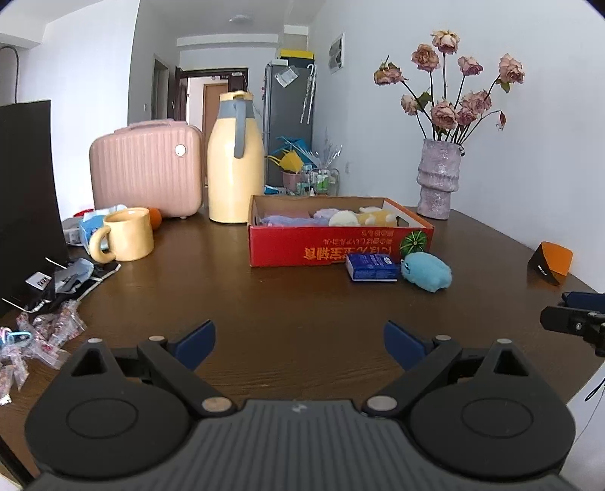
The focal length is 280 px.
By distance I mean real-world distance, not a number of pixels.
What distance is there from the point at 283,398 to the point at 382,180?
61.26 inches

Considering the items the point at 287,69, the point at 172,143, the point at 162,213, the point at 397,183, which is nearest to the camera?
the point at 172,143

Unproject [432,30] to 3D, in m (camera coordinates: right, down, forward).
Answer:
(0.591, -1.010, 0.870)

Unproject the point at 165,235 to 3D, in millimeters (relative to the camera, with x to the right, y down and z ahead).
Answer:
(-294, -38, 561)

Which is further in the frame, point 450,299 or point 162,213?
point 162,213

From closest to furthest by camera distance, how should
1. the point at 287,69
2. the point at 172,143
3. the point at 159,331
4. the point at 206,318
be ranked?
the point at 159,331, the point at 206,318, the point at 172,143, the point at 287,69

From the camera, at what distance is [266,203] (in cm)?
63.3

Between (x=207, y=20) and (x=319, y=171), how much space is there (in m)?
2.932

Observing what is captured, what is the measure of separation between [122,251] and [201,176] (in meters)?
0.285

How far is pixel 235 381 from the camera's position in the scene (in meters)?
0.241

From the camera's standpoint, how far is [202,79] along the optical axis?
4123 millimetres

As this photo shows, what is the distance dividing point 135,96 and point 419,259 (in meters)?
3.146

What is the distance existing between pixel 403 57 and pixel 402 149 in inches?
20.59

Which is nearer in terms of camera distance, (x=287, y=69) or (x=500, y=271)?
(x=500, y=271)

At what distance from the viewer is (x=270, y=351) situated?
0.926ft

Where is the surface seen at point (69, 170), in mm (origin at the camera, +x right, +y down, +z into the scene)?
(-2462, -887, 2156)

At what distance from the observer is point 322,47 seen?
94.59 inches

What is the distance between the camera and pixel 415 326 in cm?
32.7

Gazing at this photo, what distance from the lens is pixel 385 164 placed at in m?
1.535

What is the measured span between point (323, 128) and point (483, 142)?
6.839 feet

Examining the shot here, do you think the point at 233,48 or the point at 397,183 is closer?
the point at 397,183

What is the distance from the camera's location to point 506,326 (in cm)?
31.6

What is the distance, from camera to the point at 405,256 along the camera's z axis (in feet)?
1.584
